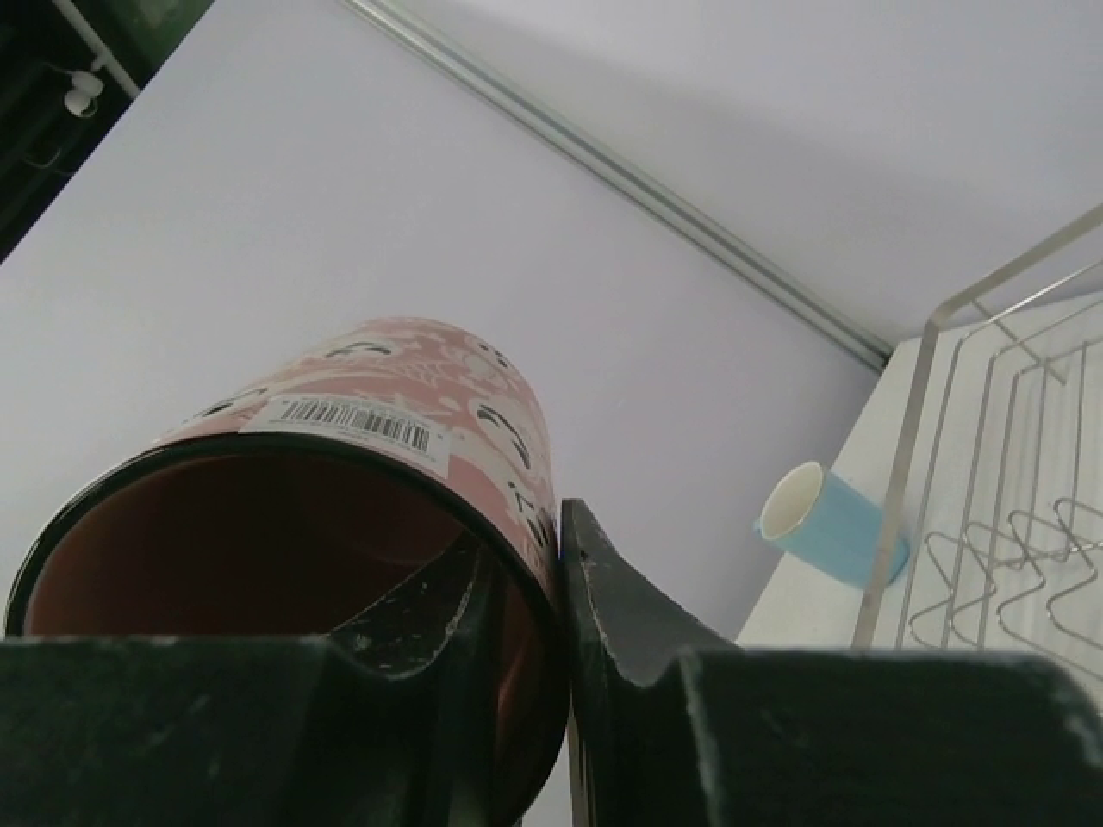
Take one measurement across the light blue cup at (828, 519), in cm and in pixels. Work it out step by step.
True size ≈ 7.6 cm
Edge pixels: (806, 561), (847, 485)
Size in the image = √((847 - 806)² + (561 - 485)²) = 86 px
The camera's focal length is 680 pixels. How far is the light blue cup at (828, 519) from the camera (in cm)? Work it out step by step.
Depth = focal length × true size / size in the image = 680 × 7.6 / 86 = 60.1 cm
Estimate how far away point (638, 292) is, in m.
0.855
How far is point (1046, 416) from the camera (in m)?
0.543
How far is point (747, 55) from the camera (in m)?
0.585
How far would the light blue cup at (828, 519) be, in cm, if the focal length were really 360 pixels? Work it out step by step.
Depth = focal length × true size / size in the image = 360 × 7.6 / 86 = 31.8 cm
